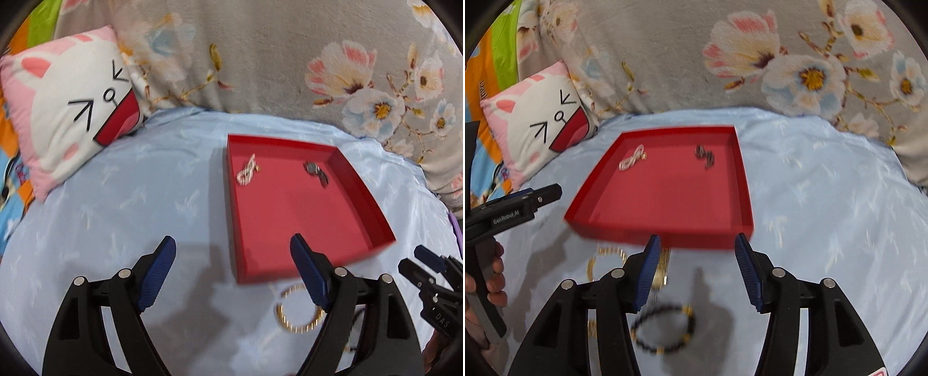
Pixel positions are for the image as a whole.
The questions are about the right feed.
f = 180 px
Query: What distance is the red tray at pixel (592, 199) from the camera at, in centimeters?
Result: roughly 26.3cm
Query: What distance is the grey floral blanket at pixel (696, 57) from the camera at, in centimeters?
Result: roughly 33.6cm
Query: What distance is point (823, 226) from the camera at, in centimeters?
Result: roughly 21.3cm
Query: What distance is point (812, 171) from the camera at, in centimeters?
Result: roughly 28.6cm
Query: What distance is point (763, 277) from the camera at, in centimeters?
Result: roughly 7.5cm
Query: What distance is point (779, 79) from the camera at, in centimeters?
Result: roughly 32.8cm
